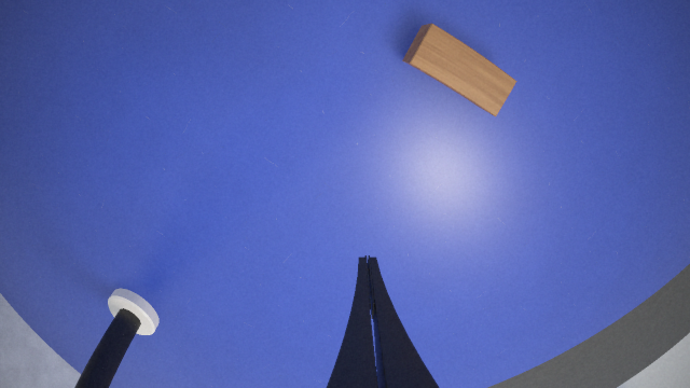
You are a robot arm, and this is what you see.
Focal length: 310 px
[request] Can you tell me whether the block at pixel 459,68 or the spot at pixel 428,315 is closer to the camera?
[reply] block at pixel 459,68
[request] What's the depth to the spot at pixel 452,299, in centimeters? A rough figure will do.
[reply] 36
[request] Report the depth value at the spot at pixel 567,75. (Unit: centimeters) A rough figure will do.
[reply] 23
